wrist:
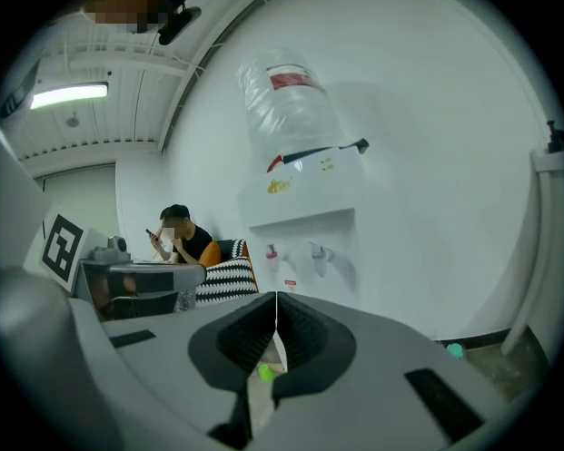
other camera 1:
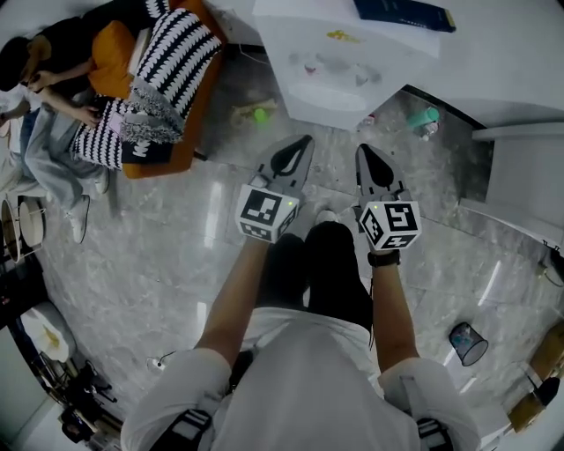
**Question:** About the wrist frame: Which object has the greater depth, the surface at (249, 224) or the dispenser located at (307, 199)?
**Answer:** the surface at (249, 224)

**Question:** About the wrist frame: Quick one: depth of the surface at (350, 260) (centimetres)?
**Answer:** 23.9 centimetres

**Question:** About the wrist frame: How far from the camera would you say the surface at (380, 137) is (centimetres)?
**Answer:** 35.5 centimetres

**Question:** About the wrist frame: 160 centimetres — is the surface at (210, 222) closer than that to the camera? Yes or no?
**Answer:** yes

